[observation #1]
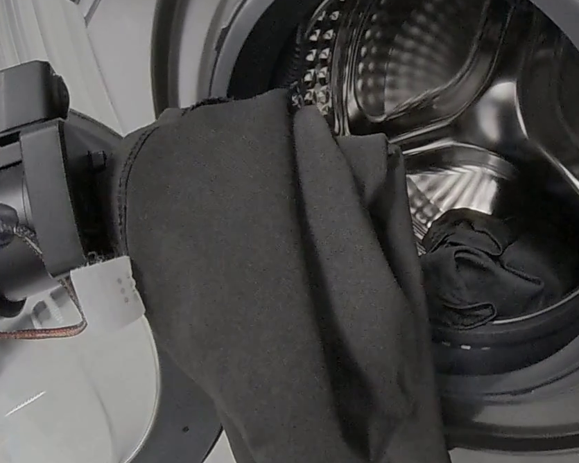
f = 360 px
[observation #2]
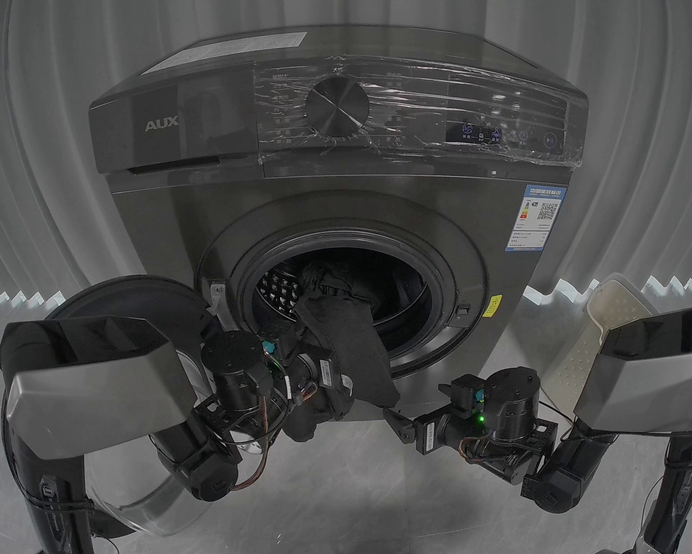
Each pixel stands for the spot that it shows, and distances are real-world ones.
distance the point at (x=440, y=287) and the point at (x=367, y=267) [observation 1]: 25.0 centimeters
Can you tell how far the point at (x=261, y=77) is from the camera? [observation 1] 28.0 centimeters
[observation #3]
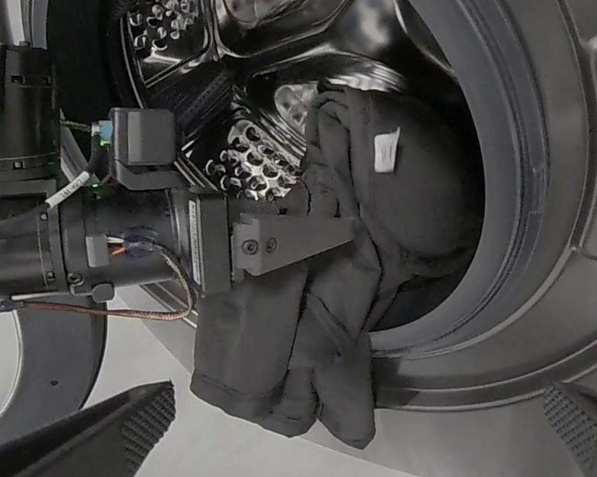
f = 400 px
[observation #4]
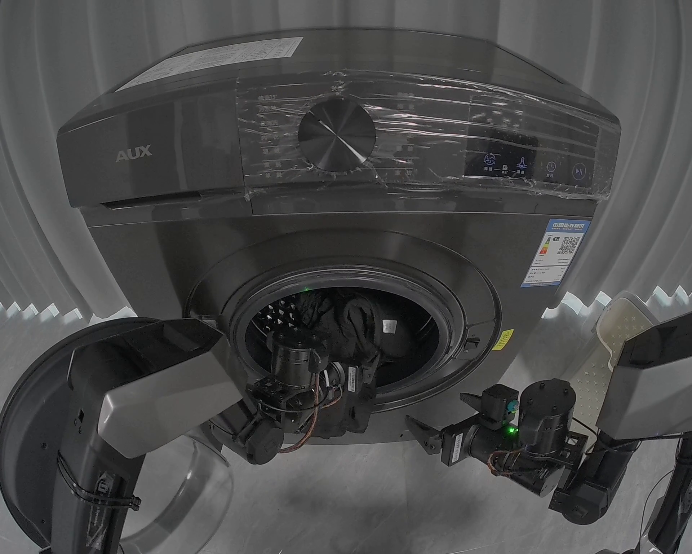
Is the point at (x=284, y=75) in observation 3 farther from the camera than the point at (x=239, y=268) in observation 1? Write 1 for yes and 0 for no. 1
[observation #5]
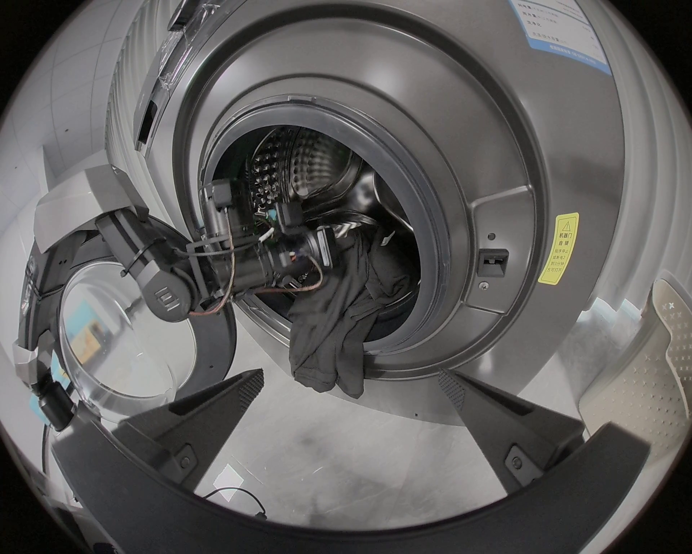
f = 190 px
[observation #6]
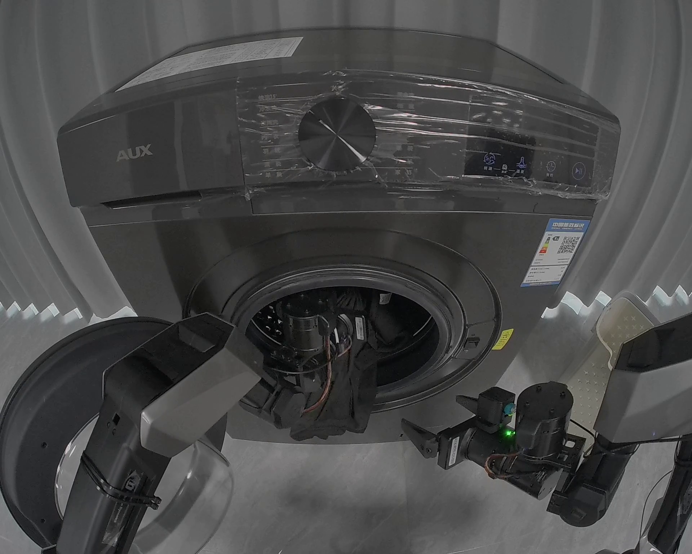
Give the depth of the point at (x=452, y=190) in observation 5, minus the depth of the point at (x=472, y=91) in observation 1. -28.3 centimeters
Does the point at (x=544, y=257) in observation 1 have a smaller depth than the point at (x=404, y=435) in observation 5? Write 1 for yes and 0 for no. 1
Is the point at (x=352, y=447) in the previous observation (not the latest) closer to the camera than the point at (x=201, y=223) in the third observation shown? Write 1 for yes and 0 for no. 0
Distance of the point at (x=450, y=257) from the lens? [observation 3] 25.7 centimeters
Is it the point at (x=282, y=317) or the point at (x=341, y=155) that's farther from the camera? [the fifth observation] The point at (x=341, y=155)
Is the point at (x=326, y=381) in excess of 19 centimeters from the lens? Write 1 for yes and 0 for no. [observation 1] 0
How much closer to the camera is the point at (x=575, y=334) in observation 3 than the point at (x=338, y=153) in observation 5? 21.2 centimeters
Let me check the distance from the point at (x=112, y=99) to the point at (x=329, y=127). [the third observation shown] 18.4 centimeters
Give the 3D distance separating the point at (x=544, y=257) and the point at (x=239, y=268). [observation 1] 32.2 centimeters
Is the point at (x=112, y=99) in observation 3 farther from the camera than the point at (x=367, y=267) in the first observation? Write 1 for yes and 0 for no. 1
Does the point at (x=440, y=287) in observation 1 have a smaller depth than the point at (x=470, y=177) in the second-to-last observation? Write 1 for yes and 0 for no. 0
